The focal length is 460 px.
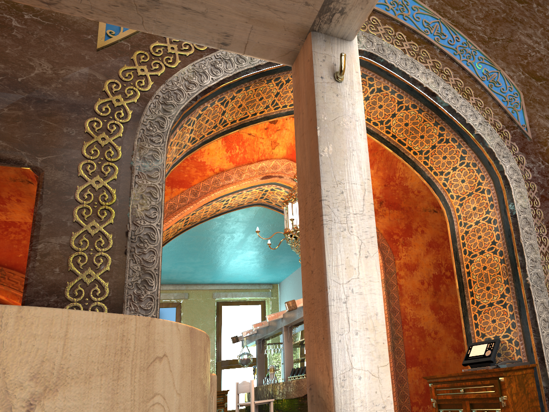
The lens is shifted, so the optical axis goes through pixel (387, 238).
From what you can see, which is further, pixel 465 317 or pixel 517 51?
pixel 517 51

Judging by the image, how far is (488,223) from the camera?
18.2ft

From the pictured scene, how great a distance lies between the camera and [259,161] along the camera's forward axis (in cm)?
733

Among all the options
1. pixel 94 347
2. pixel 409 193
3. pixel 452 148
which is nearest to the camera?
pixel 94 347

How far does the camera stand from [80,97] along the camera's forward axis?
3391mm

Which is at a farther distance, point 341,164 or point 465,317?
point 465,317

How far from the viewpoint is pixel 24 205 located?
3.64 meters

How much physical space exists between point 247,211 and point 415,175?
3.27 metres

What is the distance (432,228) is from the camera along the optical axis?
880cm

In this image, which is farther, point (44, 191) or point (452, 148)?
point (452, 148)

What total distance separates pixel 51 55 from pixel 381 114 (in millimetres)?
3323

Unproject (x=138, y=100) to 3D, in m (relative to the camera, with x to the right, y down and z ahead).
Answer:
(-1.96, -1.09, 3.59)

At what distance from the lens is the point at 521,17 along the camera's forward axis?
6.64m

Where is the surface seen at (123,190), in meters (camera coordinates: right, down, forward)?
(-1.91, -0.35, 3.34)

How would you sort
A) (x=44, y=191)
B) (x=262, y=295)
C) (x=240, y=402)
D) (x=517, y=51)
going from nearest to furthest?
(x=44, y=191) < (x=517, y=51) < (x=240, y=402) < (x=262, y=295)

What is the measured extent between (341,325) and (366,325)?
97mm

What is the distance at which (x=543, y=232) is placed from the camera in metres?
5.43

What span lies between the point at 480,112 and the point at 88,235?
4242mm

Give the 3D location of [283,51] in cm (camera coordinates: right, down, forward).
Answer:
(-45, -80, 196)

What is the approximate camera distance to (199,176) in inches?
272

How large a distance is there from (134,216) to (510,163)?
12.9 feet

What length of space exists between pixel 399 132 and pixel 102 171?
3462 millimetres

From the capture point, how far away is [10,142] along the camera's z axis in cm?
309
